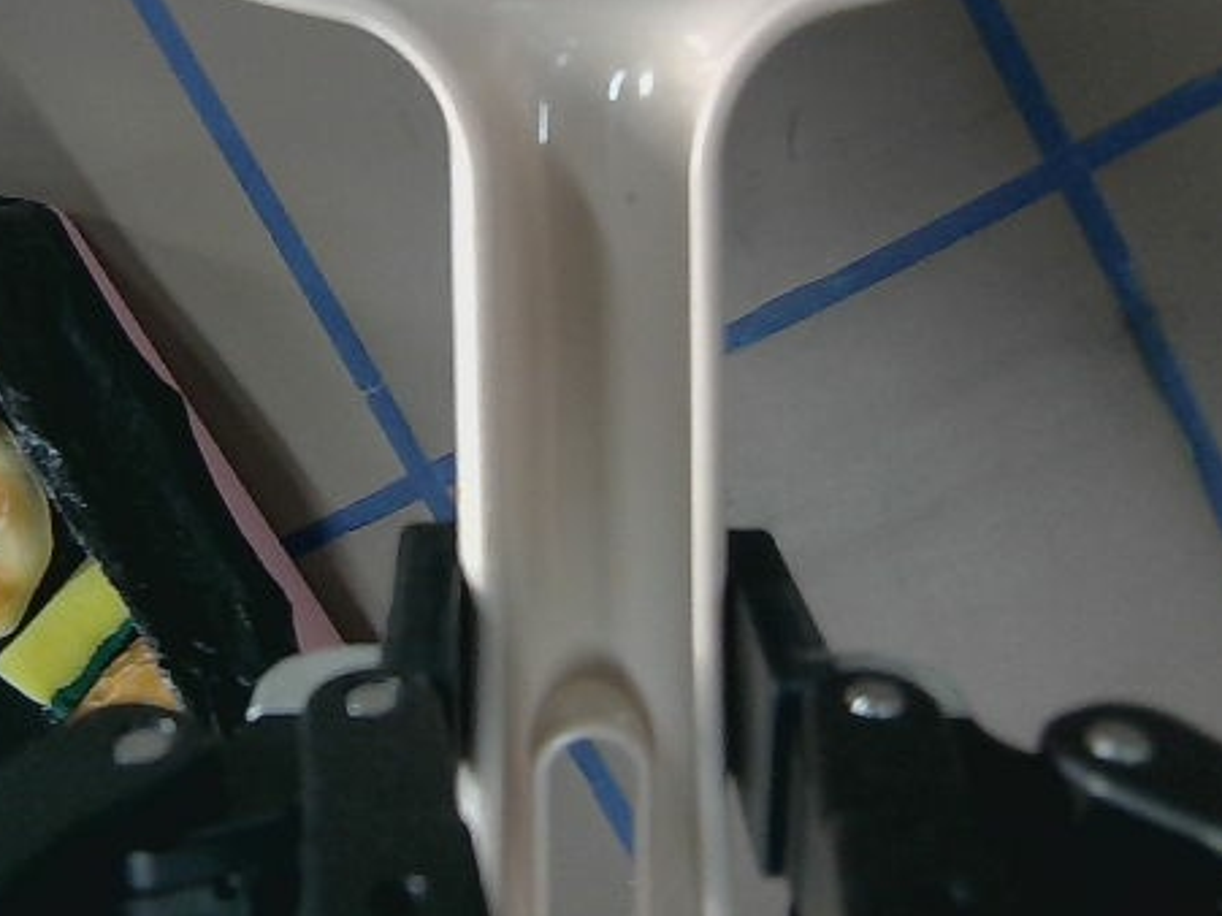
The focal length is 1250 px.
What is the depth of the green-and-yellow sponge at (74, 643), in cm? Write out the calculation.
True span: about 3.0 cm
Opposite edges: (42, 614), (104, 670)
Span in pixels = sqrt((104 - 42)^2 + (670 - 614)^2) = 84 px
Distance from the camera = focal length * true span / span in pixels = 1250 * 3.0 / 84 = 44.6 cm
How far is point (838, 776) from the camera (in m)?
0.101
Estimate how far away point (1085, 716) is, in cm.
11.1
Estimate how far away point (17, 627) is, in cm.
45.5
